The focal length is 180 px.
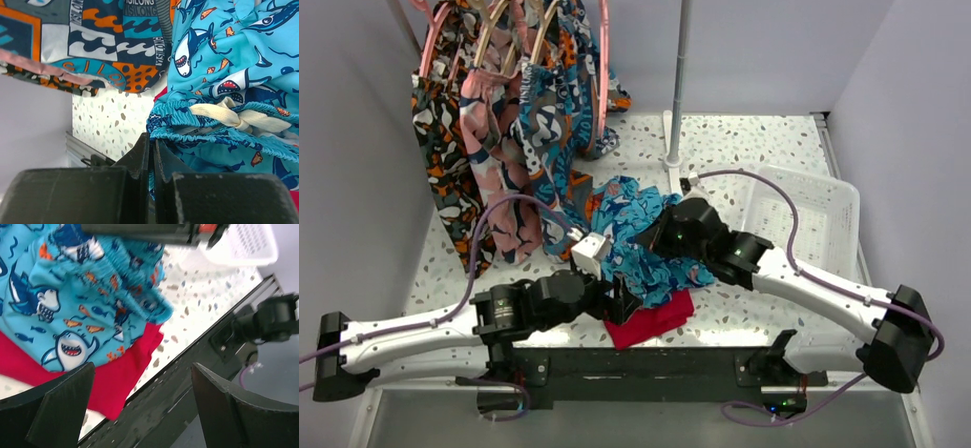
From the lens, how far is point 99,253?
135 millimetres

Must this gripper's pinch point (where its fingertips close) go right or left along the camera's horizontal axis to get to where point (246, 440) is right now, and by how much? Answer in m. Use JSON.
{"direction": "right", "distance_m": 0.040}

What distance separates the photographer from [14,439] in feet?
0.205

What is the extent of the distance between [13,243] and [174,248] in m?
0.313

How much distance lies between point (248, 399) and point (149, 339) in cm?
24.7

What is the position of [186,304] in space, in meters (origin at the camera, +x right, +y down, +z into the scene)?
(0.077, -0.075, 0.411)

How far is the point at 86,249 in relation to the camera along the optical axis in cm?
13.7

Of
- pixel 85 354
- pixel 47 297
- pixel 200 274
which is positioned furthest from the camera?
pixel 200 274

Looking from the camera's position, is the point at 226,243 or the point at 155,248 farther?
the point at 226,243

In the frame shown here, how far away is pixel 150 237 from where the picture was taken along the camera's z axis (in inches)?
4.78

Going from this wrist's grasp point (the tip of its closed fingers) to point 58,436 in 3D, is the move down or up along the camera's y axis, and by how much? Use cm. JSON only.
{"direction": "down", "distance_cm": 2.6}

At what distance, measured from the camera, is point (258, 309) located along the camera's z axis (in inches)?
14.89

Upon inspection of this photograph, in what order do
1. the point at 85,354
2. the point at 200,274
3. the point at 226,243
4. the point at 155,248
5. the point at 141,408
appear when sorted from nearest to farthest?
the point at 155,248 → the point at 85,354 → the point at 141,408 → the point at 200,274 → the point at 226,243

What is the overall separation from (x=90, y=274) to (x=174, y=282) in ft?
0.934

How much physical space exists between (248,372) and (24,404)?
490mm

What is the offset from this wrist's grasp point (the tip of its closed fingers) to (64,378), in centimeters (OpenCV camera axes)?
(-4.3, -0.1, -4.4)

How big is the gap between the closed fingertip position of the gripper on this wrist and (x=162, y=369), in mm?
209

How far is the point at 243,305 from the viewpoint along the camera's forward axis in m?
0.505

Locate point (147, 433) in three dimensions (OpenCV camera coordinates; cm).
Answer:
(-0.9, 16.5, 31.0)

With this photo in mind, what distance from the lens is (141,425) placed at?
30.9 centimetres

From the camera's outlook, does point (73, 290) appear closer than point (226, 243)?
Yes

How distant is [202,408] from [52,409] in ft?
0.266

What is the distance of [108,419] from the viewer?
0.290 metres

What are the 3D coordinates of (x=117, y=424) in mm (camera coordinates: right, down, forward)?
(-56, 141, 292)

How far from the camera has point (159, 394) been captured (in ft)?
1.102

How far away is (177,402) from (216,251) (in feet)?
1.332

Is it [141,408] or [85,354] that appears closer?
[85,354]
